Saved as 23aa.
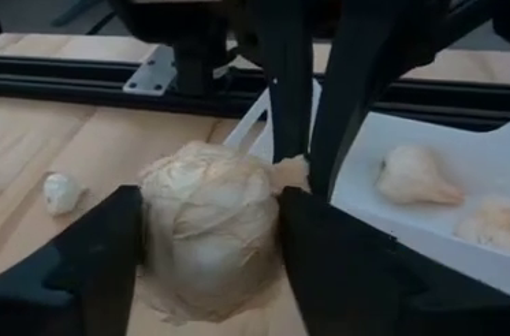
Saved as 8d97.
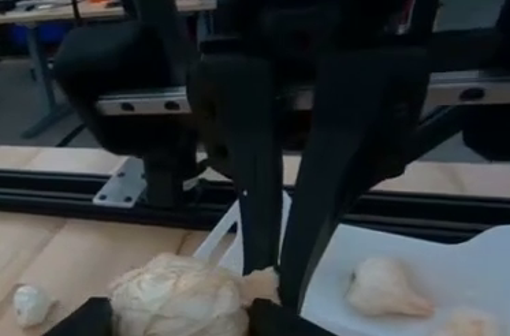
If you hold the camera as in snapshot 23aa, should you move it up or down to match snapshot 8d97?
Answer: up
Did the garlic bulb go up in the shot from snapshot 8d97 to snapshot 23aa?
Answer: yes
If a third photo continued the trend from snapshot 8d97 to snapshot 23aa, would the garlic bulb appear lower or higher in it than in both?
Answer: higher
